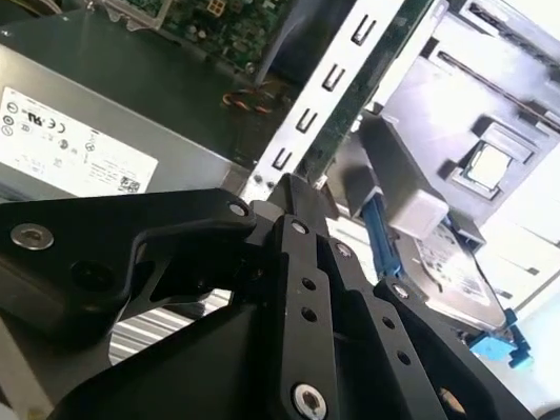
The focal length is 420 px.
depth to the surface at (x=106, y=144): 0.211 m
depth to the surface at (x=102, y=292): 0.068 m
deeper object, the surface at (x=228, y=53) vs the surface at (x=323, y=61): the surface at (x=228, y=53)
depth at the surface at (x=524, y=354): 0.284 m
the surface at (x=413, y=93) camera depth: 0.341 m
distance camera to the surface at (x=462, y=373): 0.092 m
